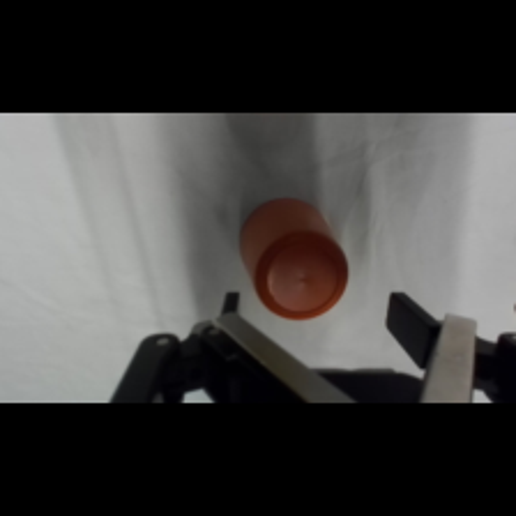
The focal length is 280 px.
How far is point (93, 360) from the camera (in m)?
0.264
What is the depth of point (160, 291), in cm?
24.5
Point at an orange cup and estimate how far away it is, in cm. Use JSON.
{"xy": [293, 259], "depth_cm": 15.8}
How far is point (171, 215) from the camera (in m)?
0.226
